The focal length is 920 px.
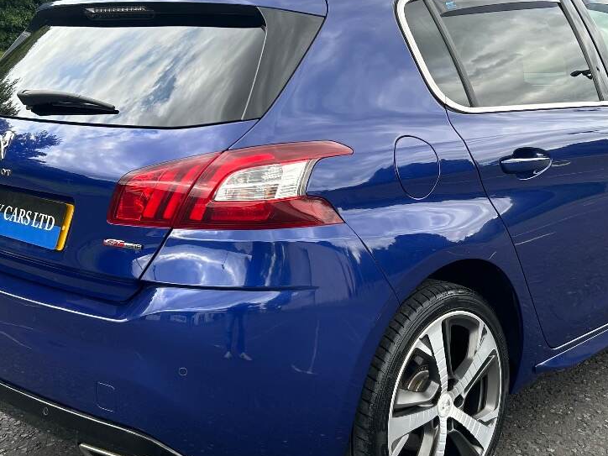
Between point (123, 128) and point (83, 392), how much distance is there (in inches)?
28.0

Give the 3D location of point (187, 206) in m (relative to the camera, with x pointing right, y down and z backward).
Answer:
(-0.29, -0.06, -2.37)

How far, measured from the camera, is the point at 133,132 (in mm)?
2533

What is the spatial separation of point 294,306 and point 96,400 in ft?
1.94

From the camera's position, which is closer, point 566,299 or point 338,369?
point 338,369

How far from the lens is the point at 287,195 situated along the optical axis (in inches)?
93.4

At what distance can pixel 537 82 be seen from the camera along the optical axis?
3.17 m

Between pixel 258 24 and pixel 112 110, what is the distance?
1.57 ft

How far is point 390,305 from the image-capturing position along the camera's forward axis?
2.48 m

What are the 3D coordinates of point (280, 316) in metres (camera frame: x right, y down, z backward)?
(-0.06, 0.22, -2.32)

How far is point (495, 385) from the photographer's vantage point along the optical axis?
2.95 m

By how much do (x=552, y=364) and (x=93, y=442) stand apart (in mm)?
1562

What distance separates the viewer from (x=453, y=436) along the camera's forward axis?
2.85 meters

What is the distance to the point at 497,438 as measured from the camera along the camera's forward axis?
2.98 m

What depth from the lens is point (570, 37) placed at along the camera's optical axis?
135 inches

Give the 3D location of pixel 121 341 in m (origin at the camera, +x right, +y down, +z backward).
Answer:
(-0.46, 0.29, -2.39)

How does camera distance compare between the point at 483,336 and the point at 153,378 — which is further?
the point at 483,336

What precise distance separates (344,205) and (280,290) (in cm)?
29

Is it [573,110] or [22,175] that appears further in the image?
[573,110]

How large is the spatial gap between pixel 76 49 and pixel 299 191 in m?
1.04

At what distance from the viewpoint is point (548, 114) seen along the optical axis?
10.2 feet
